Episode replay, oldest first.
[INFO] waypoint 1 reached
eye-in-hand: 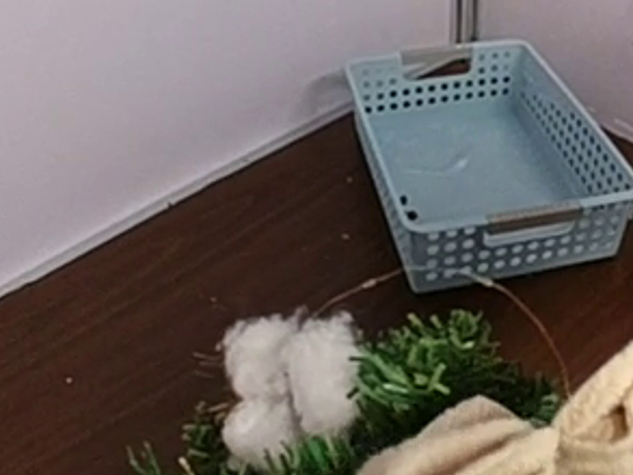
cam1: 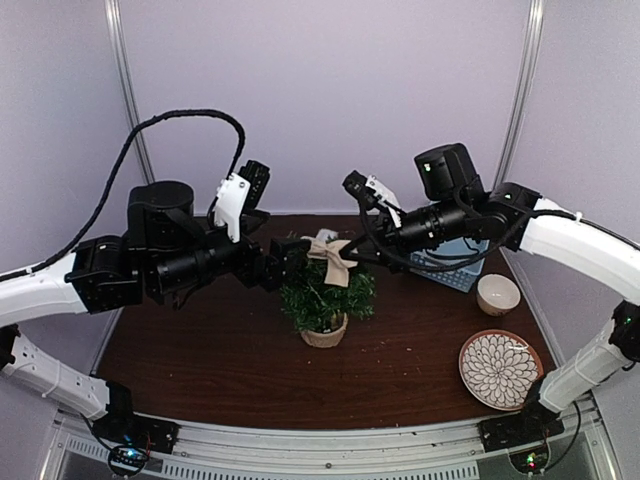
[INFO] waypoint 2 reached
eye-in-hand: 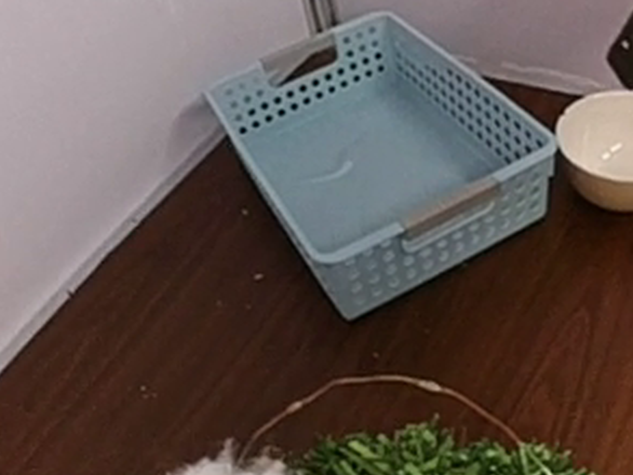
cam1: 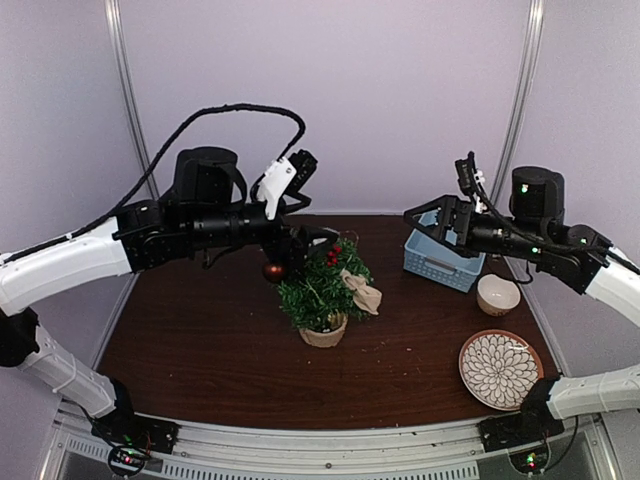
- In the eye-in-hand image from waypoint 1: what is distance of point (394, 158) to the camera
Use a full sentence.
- Looking through the camera, point (394, 158) is about 75.2 cm away.
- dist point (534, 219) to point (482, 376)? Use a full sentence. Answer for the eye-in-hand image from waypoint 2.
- The real-world distance between point (534, 219) and point (482, 376) is approximately 15.4 cm.
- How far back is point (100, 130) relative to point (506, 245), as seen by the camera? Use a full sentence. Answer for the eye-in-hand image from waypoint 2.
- Subtracting the depth of point (506, 245) from that of point (100, 130) gives 10.2 cm.
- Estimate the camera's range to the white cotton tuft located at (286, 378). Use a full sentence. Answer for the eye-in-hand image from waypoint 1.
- Looking through the camera, the white cotton tuft located at (286, 378) is about 25.3 cm away.
